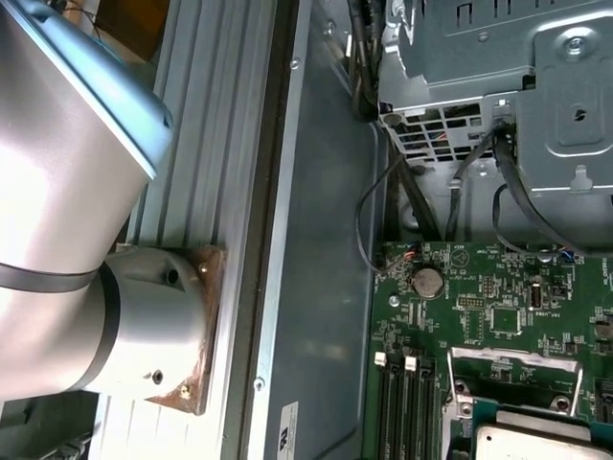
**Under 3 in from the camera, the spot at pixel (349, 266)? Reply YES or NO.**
NO.

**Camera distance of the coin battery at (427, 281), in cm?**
About 10.4 cm.

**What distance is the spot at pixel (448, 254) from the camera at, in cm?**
About 10.4 cm.

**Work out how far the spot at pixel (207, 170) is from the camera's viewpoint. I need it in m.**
About 0.134 m.

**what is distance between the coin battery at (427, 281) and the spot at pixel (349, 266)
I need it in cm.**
About 2.3 cm.

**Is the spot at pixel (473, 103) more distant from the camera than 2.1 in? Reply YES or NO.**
YES.

